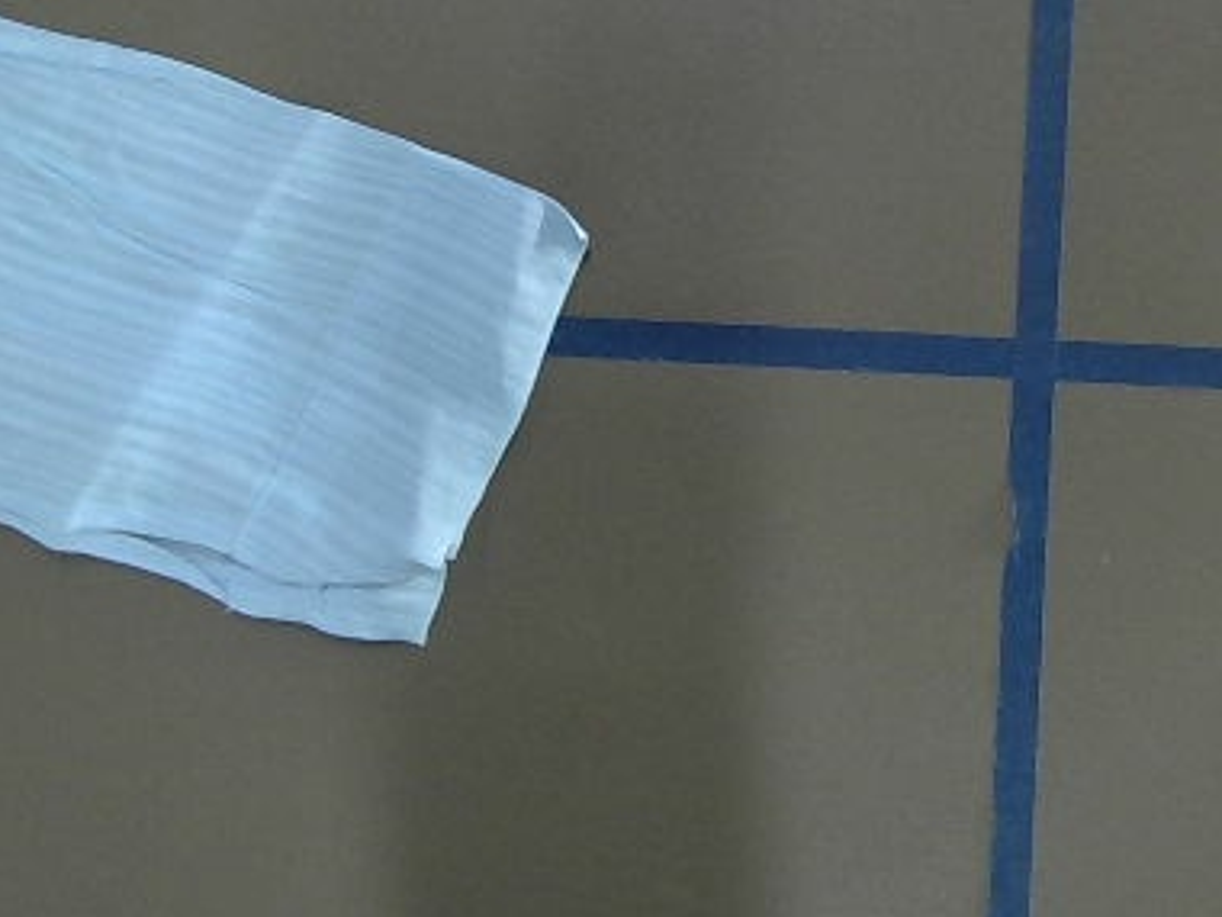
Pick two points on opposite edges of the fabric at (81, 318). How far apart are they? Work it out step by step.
Actual size: about 12.0 cm
Edge pixels: (11, 526), (168, 63)
Size in the image = sqrt((168 - 11)^2 + (526 - 63)^2) = 489 px
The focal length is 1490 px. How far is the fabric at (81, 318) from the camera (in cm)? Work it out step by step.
Depth = focal length * actual size / size in the image = 1490 * 12.0 / 489 = 36.6 cm
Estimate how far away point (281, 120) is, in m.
0.366
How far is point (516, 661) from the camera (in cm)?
35.5
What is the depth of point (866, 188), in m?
0.356
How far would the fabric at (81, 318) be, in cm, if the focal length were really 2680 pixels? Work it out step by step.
Depth = focal length * actual size / size in the image = 2680 * 12.0 / 489 = 65.8 cm
